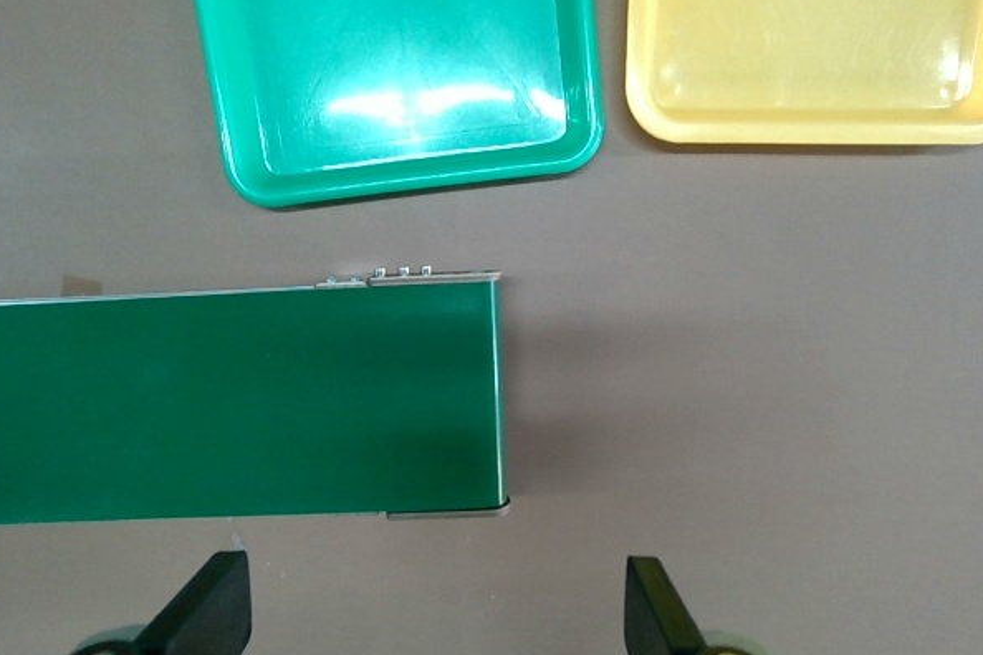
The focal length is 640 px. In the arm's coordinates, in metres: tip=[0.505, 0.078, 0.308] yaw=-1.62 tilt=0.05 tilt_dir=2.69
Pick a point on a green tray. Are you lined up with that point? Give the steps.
Green tray: at (376, 65)
Spot straight below the gripper: (472, 371)
Gap right in the picture ≈ -0.064 m
Gap up in the picture ≈ 0.200 m
Picture right, in the arm's axes = (cos(yaw), sin(yaw)) = (cos(-1.62), sin(-1.62)) = (-0.049, -0.999)
Picture up, in the arm's axes = (-sin(yaw), cos(yaw)) = (0.999, -0.049)
Move = gap right · picture right + gap up · picture up = -0.064 · (-0.049, -0.999) + 0.200 · (0.999, -0.049) = (0.203, 0.054) m
New position = tip + move = (0.505, 0.078) + (0.203, 0.054) = (0.708, 0.132) m
Length of the move = √(0.203² + 0.054²) = 0.210 m
Lined up (within 0.02 m)? 0.210 ≥ 0.02, so no
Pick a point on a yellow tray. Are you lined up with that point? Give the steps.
Yellow tray: at (767, 40)
Spot straight below the gripper: (472, 371)
Gap right in the picture ≈ 0.199 m
Gap up in the picture ≈ 0.212 m
Picture right, in the arm's axes = (cos(yaw), sin(yaw)) = (cos(-1.62), sin(-1.62)) = (-0.049, -0.999)
Picture up, in the arm's axes = (-sin(yaw), cos(yaw)) = (0.999, -0.049)
Move = gap right · picture right + gap up · picture up = 0.199 · (-0.049, -0.999) + 0.212 · (0.999, -0.049) = (0.202, -0.209) m
New position = tip + move = (0.505, 0.078) + (0.202, -0.209) = (0.707, -0.131) m
Length of the move = √(0.202² + (-0.209)²) = 0.291 m
Lined up (within 0.02 m)? 0.291 ≥ 0.02, so no
